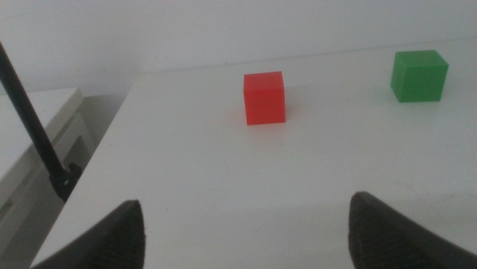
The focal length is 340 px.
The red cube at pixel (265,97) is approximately 5.1 cm in width.
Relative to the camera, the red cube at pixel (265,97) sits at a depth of 42.7 cm.
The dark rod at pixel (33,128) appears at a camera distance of 42.5 cm.
